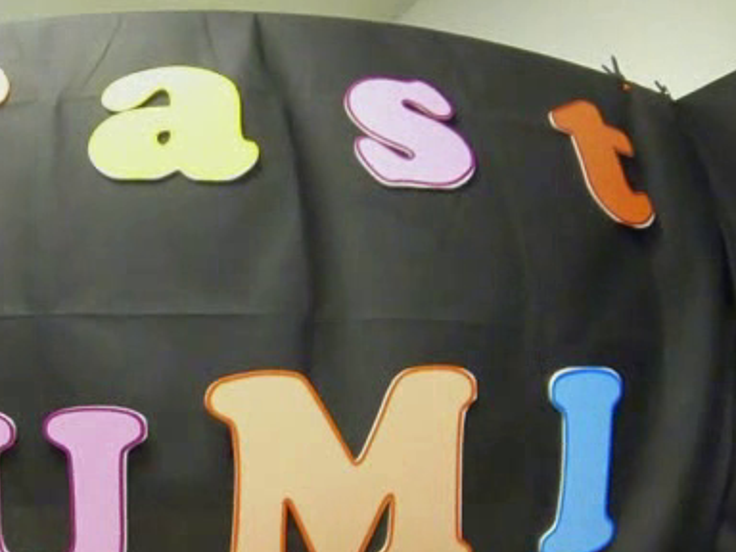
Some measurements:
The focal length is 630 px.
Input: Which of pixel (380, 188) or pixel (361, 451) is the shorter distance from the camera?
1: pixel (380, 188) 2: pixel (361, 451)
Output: 2
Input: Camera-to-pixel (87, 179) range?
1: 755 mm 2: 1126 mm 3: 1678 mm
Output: 1
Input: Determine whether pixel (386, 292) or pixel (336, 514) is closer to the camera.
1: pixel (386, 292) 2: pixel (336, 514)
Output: 2
